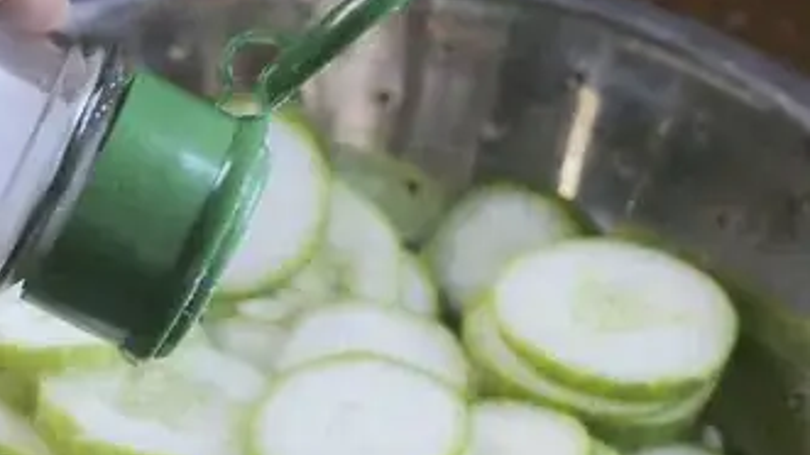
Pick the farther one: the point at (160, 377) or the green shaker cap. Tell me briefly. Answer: Looks like the point at (160, 377).
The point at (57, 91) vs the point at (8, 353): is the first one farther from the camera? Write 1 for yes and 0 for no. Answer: 0
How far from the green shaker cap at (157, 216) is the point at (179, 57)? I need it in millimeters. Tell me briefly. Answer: Roughly 182 mm.
